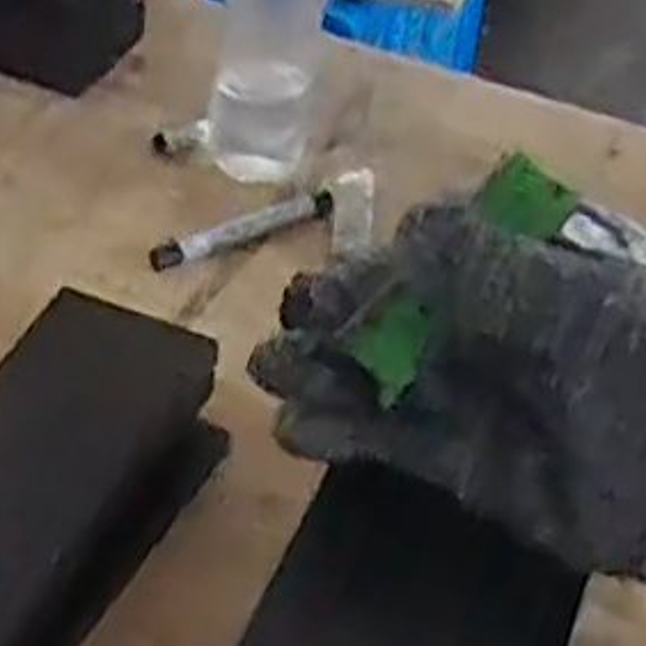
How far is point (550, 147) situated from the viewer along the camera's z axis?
0.758 m

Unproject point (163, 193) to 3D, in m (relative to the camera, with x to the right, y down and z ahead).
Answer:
(-0.092, -0.074, 0.741)

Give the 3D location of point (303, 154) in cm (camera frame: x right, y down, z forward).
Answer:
(-1.2, -9.4, 73.1)

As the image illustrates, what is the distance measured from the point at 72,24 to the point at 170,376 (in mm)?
295

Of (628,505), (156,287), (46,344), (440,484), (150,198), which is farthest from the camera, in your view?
(150,198)

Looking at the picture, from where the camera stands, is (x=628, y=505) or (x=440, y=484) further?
(x=440, y=484)

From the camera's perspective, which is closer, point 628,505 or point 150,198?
point 628,505

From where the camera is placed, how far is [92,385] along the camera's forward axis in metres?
0.542

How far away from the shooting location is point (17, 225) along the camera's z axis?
0.683m

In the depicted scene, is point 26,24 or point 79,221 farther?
point 26,24

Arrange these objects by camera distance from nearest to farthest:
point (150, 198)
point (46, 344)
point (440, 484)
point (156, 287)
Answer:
point (440, 484), point (46, 344), point (156, 287), point (150, 198)

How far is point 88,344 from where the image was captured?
54.4 centimetres

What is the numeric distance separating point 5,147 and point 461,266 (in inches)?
17.19

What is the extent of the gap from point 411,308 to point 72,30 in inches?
18.26

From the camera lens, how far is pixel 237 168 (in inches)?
28.89

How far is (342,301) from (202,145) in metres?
0.370

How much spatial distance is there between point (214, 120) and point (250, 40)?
4.9cm

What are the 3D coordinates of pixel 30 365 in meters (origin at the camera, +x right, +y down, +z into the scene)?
(-0.125, 0.018, 0.538)

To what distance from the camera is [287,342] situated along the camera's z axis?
0.406 meters

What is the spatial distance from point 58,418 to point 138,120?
272 mm

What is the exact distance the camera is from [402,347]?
364mm

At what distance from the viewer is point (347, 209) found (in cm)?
70.2

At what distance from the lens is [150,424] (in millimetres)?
545
